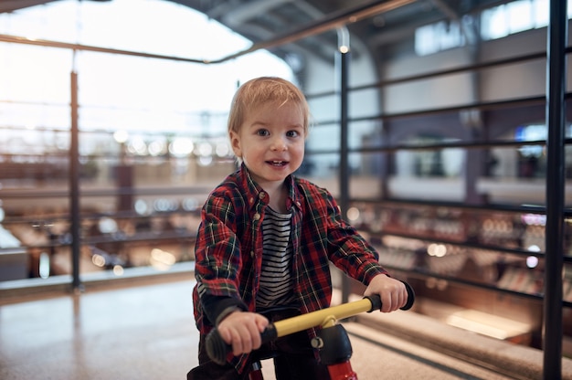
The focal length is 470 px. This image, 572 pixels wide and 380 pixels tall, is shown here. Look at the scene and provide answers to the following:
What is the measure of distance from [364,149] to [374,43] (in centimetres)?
1150

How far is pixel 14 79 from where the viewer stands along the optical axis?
12.2 feet

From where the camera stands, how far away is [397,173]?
13.3 metres

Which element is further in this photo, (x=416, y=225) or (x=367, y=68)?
(x=367, y=68)

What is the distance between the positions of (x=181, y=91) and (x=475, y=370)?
286cm

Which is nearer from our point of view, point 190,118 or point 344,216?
point 344,216

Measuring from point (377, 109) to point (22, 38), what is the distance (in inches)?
460

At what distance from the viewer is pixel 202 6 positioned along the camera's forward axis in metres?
8.50

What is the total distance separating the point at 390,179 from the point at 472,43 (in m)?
4.35

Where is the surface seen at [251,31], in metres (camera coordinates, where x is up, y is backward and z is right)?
(4.27, -12.61, -0.92)

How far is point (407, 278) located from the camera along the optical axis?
22.8 ft

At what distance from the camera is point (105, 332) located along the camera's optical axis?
192 cm

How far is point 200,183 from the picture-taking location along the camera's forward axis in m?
12.6

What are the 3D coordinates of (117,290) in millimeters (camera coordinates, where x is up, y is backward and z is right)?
(-554, -2590, -933)

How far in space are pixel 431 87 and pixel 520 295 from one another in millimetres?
10988

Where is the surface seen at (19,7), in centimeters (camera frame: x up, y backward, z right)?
(85, -218, -124)

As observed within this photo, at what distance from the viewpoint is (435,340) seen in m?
1.72

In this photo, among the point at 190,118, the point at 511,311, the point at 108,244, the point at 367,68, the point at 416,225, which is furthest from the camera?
the point at 367,68

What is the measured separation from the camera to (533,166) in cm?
999

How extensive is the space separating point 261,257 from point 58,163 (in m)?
8.05

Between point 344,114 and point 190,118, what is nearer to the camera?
point 344,114

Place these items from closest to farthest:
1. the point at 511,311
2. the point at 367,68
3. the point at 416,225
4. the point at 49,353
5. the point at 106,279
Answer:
the point at 49,353, the point at 106,279, the point at 511,311, the point at 416,225, the point at 367,68

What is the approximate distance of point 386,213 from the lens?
11.7m
